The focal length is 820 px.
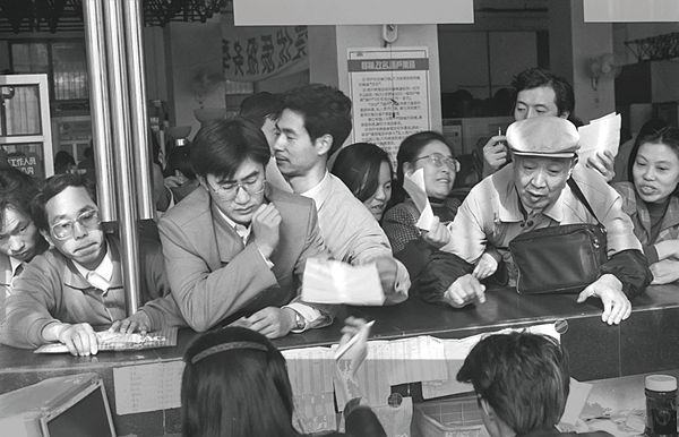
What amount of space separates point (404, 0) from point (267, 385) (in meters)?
1.69

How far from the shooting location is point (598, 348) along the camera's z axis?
1988 millimetres

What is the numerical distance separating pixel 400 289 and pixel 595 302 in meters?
0.49

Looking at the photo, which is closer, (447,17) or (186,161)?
(447,17)

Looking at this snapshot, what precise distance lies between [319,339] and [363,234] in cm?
42

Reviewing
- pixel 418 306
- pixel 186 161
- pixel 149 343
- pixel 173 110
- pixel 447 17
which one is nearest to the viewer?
pixel 149 343

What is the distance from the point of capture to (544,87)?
2.79 meters

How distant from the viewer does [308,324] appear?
1.96 metres

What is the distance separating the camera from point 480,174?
121 inches

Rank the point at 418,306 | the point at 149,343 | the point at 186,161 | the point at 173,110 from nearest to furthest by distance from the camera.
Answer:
the point at 149,343, the point at 418,306, the point at 186,161, the point at 173,110

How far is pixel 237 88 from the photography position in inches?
324

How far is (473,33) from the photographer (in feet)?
42.5

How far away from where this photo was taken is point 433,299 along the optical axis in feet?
7.05

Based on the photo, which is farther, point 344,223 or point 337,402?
point 344,223

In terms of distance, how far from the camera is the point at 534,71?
2.86 m

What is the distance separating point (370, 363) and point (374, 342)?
2.0 inches

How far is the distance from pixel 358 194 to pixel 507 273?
663 millimetres

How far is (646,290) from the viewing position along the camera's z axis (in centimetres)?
224

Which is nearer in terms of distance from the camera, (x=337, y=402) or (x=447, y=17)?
(x=337, y=402)

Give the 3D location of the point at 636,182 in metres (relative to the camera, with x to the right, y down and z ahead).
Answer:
(0.91, -0.11, 2.54)

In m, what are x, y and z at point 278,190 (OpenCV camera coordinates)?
(-0.16, -0.07, 2.12)

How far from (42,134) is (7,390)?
1567 mm

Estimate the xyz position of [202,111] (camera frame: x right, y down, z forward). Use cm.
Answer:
(-124, -96, 742)
